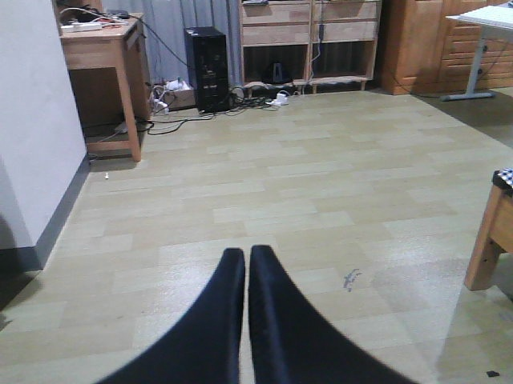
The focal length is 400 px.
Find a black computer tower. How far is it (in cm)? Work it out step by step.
Location: (205, 43)
Opposite edges: (204, 27), (210, 112)
Apparent size = sqrt((210 - 204)^2 + (112 - 27)^2) = 85 px
True size ≈ 66.0 cm
Distance from the camera = focal length * true size / apparent size = 400 * 66.0 / 85 = 310.6 cm
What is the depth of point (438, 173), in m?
2.133
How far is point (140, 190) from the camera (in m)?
2.037
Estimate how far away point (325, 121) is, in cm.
291.6
